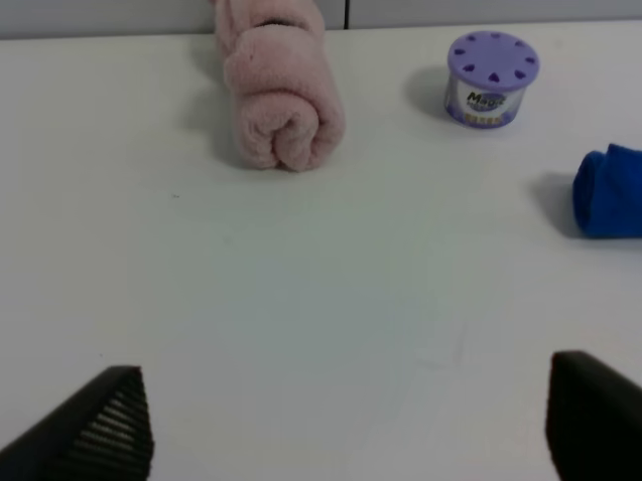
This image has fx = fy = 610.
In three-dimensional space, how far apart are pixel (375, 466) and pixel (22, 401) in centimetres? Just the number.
21.0
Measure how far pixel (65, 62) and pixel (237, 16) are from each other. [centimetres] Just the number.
18.4
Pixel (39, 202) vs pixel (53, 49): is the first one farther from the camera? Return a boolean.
False
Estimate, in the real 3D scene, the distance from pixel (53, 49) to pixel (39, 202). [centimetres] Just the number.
20.6
